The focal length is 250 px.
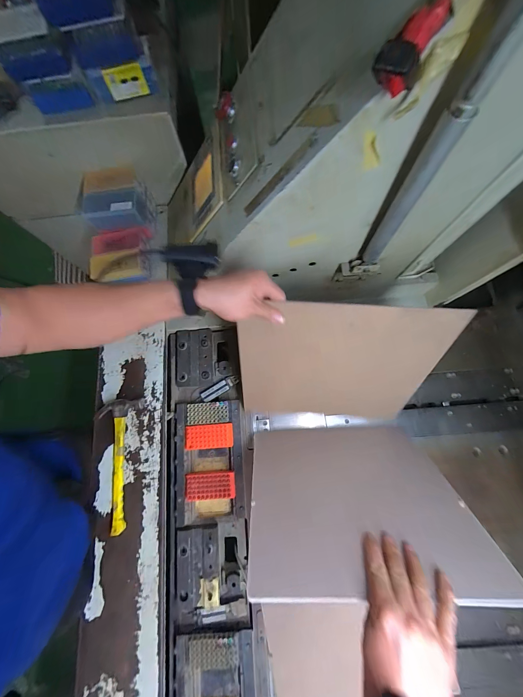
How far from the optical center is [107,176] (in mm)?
604

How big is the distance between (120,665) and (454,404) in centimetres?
89.8

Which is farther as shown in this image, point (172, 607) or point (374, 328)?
point (172, 607)

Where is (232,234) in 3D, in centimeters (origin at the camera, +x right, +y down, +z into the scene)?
(-4.8, -18.7, 40.9)

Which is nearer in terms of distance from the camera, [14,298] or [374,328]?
[14,298]

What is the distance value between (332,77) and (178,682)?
1.025 metres

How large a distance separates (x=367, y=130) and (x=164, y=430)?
0.618 metres

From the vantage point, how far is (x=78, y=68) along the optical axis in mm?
457

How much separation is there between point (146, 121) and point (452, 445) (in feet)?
3.256

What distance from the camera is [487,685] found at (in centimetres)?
49.6

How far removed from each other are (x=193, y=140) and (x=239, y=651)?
1.376 m

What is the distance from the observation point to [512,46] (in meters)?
0.176

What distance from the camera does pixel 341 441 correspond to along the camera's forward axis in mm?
600

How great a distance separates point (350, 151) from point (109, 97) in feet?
1.802

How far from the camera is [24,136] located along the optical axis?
0.523m

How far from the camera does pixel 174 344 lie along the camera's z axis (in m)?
0.711

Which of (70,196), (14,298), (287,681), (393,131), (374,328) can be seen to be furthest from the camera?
(70,196)

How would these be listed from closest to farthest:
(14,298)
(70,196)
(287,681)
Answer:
(14,298) → (287,681) → (70,196)

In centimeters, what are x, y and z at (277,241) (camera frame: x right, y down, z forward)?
(2.7, -18.0, 41.8)

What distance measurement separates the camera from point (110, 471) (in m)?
0.560

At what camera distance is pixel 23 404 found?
20.40 inches

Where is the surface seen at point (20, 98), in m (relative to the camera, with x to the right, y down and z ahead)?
(-0.478, -0.496, 0.494)

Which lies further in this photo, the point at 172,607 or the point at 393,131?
the point at 172,607
